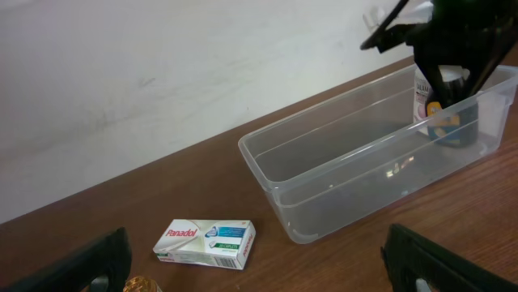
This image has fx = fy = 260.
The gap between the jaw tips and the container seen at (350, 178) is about 8 inches.
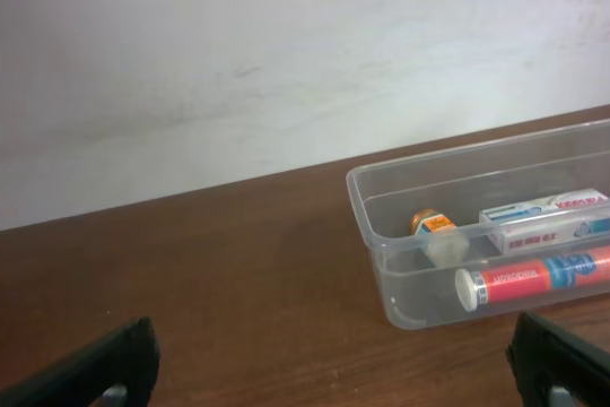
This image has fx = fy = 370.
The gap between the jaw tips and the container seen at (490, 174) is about 13 inches.
